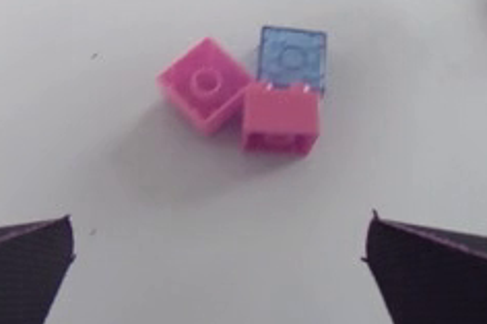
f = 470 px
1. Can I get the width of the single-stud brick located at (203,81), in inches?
Around 1.3 inches
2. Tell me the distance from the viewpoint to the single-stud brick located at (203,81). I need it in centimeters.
Around 20.9 centimeters
